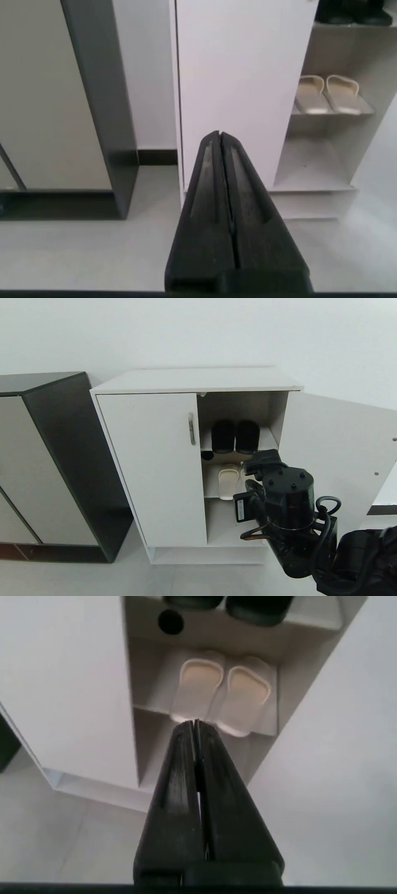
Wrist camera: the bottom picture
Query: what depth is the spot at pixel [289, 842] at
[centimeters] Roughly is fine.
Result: It's about 79cm away.
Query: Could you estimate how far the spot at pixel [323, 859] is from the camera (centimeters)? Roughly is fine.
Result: 77cm or so.
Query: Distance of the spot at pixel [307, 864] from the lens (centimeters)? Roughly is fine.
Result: That's 76cm.
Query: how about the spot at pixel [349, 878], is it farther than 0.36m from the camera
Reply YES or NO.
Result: YES.
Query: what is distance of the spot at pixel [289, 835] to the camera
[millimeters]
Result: I'd say 795mm.
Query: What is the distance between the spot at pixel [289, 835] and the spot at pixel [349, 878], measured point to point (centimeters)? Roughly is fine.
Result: About 18cm.
